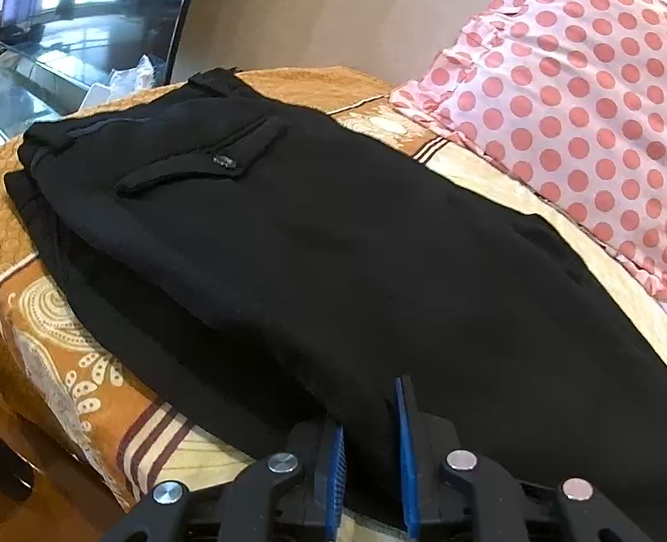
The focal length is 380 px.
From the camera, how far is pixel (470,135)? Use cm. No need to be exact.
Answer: Around 45cm.
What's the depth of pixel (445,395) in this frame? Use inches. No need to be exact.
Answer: Around 5in.
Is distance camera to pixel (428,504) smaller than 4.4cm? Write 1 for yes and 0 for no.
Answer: 0
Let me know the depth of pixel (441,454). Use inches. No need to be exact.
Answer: Around 3in.
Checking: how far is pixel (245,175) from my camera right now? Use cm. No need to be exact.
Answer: Around 19cm.
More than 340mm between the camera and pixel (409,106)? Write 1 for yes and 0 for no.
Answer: 1
